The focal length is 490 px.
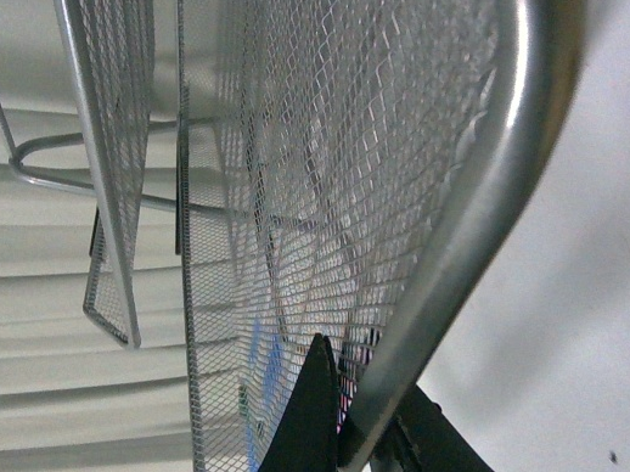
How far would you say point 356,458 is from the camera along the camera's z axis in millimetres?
80

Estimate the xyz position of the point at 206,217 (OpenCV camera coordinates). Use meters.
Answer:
(-0.076, -0.013, 0.333)

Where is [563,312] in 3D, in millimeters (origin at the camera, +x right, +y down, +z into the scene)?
(89, 27, 178)

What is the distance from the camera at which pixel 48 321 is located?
2.167 ft

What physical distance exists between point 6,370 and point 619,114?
802 millimetres

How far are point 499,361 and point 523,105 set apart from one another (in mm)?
159

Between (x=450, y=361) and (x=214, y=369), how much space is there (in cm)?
12.4

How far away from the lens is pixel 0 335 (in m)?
0.65

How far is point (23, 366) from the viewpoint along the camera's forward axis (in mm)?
696

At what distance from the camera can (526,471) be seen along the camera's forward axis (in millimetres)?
198

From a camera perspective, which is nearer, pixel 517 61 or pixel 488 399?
pixel 517 61

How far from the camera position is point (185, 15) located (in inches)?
14.29

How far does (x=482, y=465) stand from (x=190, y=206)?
0.974 ft

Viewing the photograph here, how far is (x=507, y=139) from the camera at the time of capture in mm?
81

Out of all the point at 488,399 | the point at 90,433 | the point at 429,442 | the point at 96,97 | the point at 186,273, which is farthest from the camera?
the point at 90,433

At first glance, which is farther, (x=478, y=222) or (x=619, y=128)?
(x=619, y=128)

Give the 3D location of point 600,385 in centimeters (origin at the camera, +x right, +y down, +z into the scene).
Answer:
(9.4, 4.9, 16.5)

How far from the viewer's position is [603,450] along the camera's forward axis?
164mm

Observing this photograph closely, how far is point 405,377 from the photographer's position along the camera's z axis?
79mm

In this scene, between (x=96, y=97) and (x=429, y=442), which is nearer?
(x=429, y=442)

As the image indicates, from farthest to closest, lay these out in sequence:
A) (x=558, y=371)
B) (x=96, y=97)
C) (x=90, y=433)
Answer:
(x=90, y=433)
(x=558, y=371)
(x=96, y=97)

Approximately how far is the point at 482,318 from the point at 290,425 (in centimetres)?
17.2
